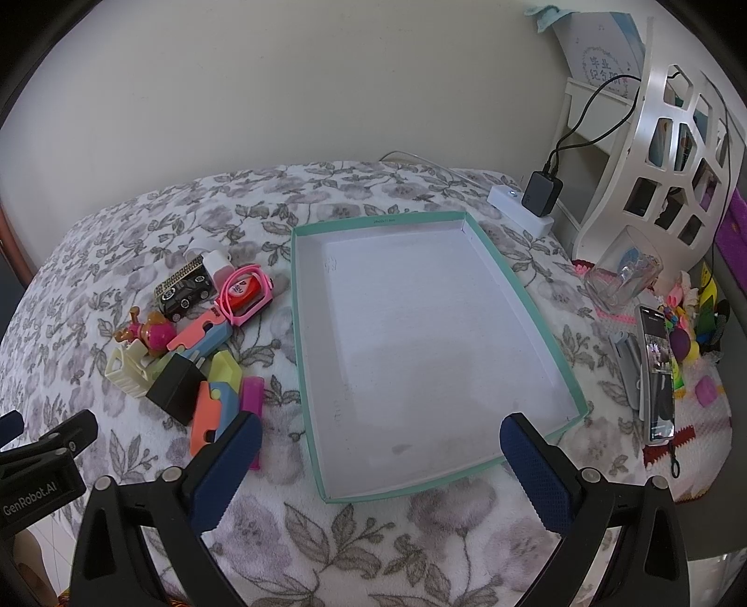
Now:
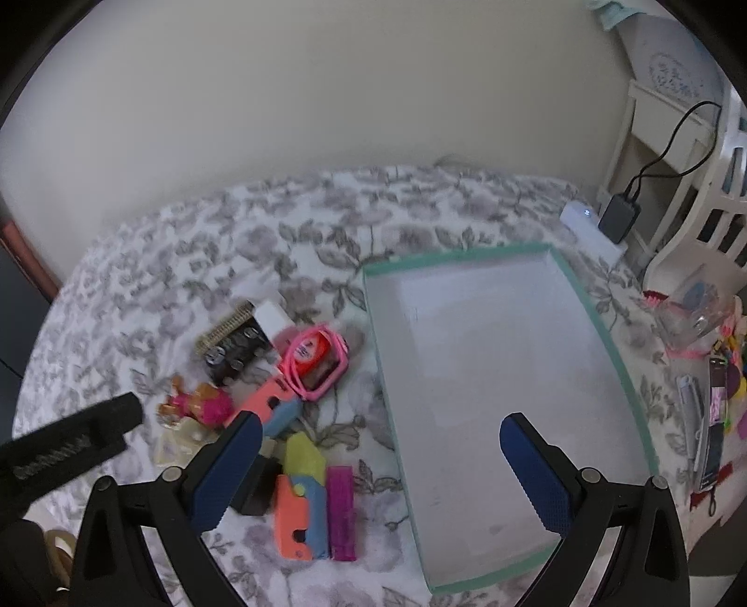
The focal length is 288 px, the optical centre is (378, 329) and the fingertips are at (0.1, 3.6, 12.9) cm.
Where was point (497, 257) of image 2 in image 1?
[415, 223]
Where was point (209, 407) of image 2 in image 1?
[156, 331]
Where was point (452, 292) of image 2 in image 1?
[370, 250]
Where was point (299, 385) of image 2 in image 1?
[230, 312]
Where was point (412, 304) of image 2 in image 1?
[333, 257]
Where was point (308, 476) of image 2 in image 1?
[225, 383]
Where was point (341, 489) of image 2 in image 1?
[252, 398]
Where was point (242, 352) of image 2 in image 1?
[190, 293]
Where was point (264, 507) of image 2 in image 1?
[188, 420]
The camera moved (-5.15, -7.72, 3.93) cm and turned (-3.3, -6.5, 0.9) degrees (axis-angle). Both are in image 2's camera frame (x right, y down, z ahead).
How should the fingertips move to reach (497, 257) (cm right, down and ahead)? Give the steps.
Same point in image 1: (415, 223)
Lens distortion: small
Without the rotation = (415, 223) rotated by (3.3, 6.5, -0.9) degrees = (448, 200)
Shift in y = 200 - 257 = -57 px
Pixels from centre = 200 - 329 = -129 px
Depth = (focal length * move down - pixels from centre * move ahead) / shift = (288 * (-7.72) - (-129) * 3.93) / (-57) = (-2223.36 - (-506.97)) / (-57) = -1716.39 / (-57) = 30.1 cm
Right of the camera: about 13.5 cm
Down from the camera: about -8.2 cm
From the fingertips = (right, down, depth) - fingertips = (13.5, -8.2, 30.1) - (0.1, 3.6, 12.9) = (13.4, -11.8, 17.2) cm
Would closing now pinch that exact spot? no
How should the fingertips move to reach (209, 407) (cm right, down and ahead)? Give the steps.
Same point in image 1: (156, 331)
Lens distortion: too large to triangulate
Depth: about 21.2 cm
Right of the camera: about -14.7 cm
Down from the camera: about 6.8 cm
From the fingertips = (right, down, depth) - fingertips = (-14.7, 6.8, 21.2) - (0.1, 3.6, 12.9) = (-14.8, 3.2, 8.3) cm
Would closing now pinch that exact spot? no
